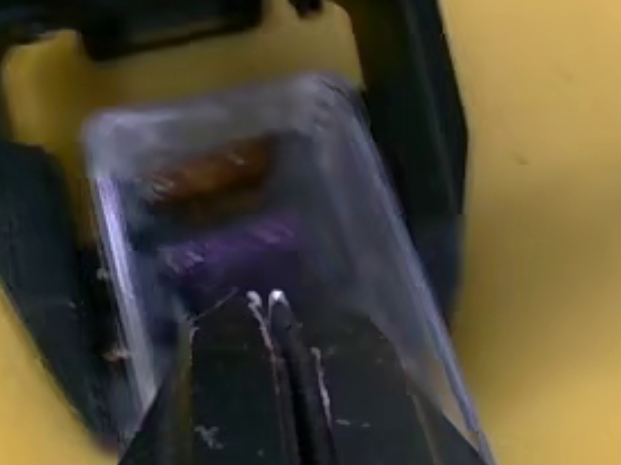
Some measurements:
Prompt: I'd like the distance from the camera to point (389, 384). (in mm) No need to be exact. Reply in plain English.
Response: The distance between the camera and point (389, 384) comes out to 75 millimetres.

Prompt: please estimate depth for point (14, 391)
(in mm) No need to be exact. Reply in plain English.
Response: The estimated depth of point (14, 391) from the camera is 145 millimetres.

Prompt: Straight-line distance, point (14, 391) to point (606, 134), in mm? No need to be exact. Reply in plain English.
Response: The distance separating point (14, 391) and point (606, 134) is roughly 117 millimetres.

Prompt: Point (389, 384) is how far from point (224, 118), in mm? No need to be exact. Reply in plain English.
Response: Taking depth into account, point (224, 118) and point (389, 384) are 81 millimetres apart.

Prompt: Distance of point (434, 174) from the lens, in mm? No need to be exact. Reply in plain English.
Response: Point (434, 174) has a depth from the camera of 146 millimetres.

